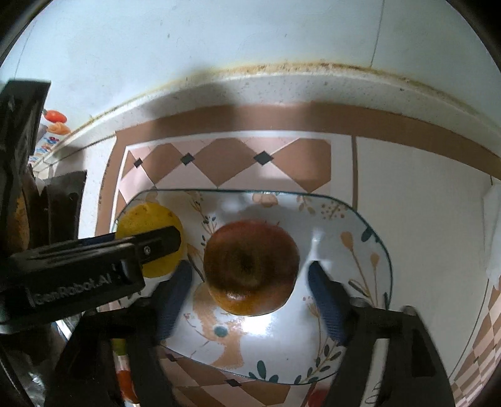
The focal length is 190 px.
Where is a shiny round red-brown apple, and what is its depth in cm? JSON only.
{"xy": [251, 259], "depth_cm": 9.7}
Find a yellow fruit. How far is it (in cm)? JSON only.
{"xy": [147, 216], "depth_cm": 12.5}
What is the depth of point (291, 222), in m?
0.141
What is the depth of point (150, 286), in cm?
17.7
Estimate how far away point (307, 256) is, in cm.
14.1
